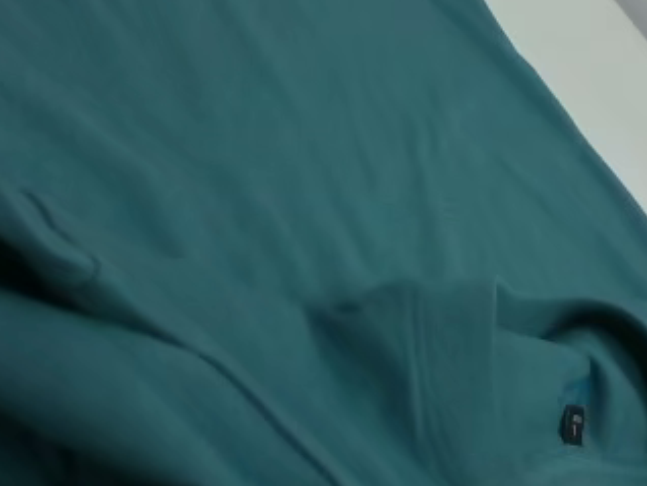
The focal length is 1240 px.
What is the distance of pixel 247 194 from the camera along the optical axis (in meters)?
0.412

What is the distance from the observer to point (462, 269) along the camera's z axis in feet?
1.555

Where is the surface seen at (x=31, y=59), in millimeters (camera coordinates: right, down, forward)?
(-89, -56, 383)

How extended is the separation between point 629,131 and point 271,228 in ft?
1.328

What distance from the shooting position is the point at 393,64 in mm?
558

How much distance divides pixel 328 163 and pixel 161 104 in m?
0.074

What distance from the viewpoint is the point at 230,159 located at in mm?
420

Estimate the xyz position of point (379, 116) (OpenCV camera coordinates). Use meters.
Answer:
(0.023, -0.052, 0.515)

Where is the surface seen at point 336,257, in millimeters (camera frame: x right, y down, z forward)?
(4, 5, 421)

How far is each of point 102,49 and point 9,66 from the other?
4.7 centimetres

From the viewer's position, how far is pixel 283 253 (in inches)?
15.81

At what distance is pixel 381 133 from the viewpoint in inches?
19.96

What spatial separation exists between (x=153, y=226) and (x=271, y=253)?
1.84 inches

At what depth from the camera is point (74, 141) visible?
36.8cm

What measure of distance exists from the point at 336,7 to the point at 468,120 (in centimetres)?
8.0

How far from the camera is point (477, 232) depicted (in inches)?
19.80

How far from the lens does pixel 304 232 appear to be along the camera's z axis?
0.418 metres

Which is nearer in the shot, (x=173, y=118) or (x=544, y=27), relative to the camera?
(x=173, y=118)

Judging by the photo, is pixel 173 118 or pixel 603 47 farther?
pixel 603 47
